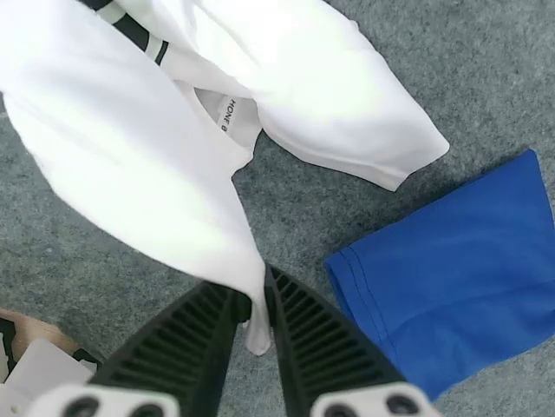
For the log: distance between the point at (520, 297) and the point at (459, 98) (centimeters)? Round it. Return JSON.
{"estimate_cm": 15}
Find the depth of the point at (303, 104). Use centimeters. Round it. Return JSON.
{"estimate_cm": 19}
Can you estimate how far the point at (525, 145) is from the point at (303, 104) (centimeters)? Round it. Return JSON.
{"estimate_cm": 20}
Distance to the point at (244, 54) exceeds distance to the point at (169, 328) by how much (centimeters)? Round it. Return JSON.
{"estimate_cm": 9}
